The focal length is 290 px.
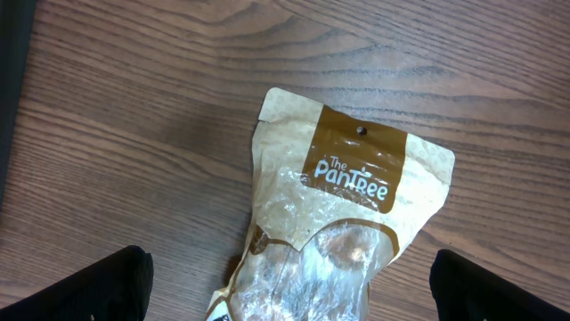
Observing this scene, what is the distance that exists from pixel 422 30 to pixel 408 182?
11.3 cm

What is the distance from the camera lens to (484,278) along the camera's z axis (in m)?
0.07

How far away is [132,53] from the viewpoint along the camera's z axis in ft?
0.72

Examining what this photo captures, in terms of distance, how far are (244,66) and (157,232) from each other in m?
0.16

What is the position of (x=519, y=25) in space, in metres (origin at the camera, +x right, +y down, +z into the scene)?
(0.173, -0.101, 0.212)

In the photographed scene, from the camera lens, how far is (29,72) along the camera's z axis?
0.728ft

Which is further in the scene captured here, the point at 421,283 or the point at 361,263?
the point at 421,283

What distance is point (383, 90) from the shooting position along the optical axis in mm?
222

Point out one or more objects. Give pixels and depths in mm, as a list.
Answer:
- brown snack pouch (346, 214): 210 mm

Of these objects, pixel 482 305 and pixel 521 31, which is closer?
pixel 482 305

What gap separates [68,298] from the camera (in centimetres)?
6.3

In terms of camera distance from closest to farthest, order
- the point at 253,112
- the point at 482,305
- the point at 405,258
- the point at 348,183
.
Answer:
the point at 482,305, the point at 348,183, the point at 253,112, the point at 405,258

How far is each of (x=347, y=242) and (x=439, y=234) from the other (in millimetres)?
90

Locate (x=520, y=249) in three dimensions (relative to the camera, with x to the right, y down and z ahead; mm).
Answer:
(201, 75, 246)

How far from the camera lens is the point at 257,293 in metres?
0.22

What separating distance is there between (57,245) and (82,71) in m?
0.15

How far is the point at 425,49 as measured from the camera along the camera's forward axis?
0.709 feet

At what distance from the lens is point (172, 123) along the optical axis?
8.99 inches
